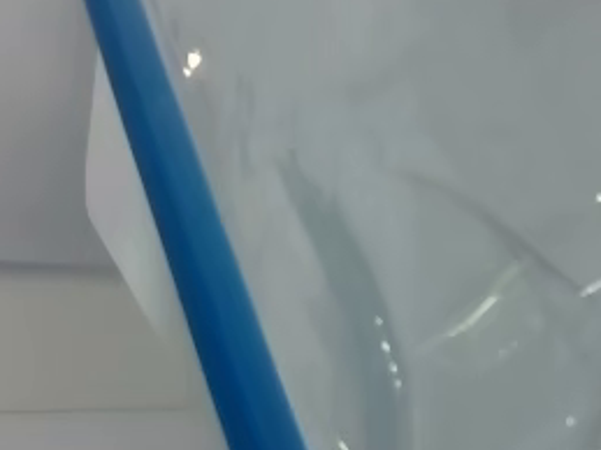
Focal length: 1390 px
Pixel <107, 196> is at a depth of 85 centimeters.
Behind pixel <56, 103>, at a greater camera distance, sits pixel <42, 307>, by 51 centimeters.
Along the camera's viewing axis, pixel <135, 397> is 148 centimeters out.
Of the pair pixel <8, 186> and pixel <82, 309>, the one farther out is pixel <82, 309>.
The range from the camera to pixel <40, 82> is 91 centimeters.
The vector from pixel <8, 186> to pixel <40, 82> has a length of 8 centimeters.
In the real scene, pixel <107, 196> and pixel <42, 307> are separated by 60 centimeters, point to point.
